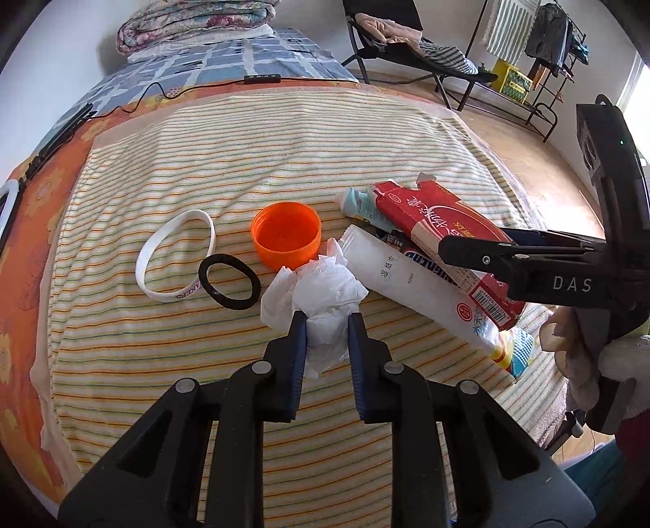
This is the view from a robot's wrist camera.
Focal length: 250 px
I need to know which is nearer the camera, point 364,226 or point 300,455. Point 300,455.
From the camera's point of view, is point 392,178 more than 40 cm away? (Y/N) N.
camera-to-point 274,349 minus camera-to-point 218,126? -15.7 cm.
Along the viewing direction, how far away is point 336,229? 19.2 cm.
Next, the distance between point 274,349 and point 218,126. 26.2 cm.
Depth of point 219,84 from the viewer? 34.8 cm.
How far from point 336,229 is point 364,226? 2.2 cm.
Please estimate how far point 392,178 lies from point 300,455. 24.3 cm.
